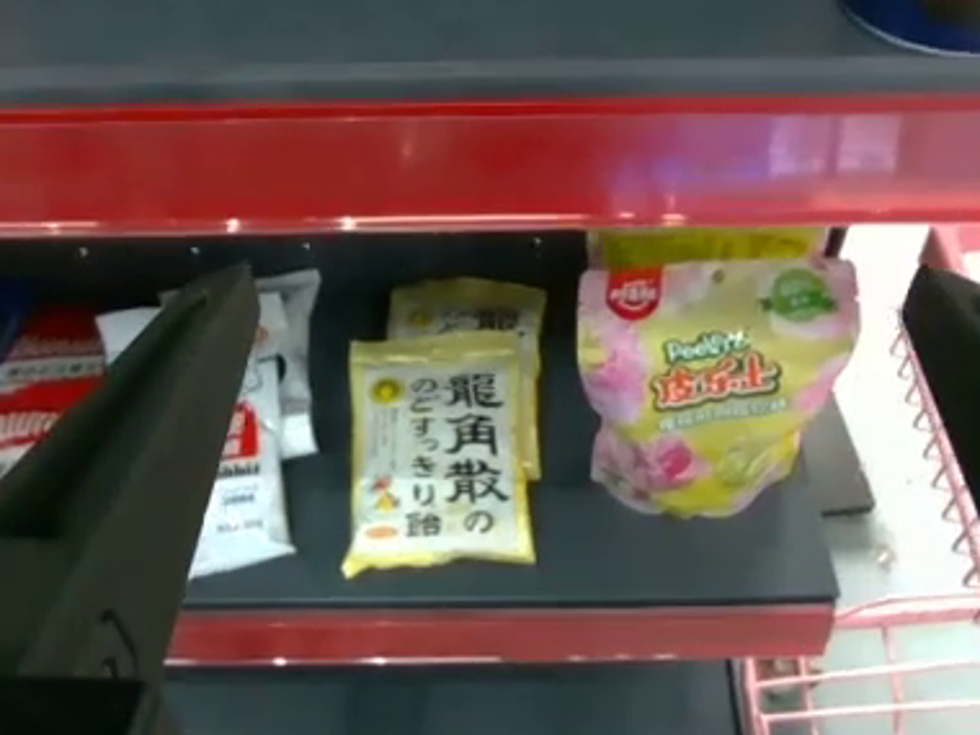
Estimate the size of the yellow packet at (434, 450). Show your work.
Actual size ≈ 17.6 cm
Edges: (430, 337), (439, 563)
Size in the image = √((439 - 430)² + (563 - 337)²) = 226 px
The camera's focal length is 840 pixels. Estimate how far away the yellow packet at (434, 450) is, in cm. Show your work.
Depth = focal length · actual size / size in the image = 840 · 17.6 / 226 = 65.4 cm
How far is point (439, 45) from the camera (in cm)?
26.0
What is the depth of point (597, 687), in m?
0.904
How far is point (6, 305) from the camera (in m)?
0.713
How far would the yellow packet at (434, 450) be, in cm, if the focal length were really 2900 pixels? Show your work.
Depth = focal length · actual size / size in the image = 2900 · 17.6 / 226 = 225.8 cm
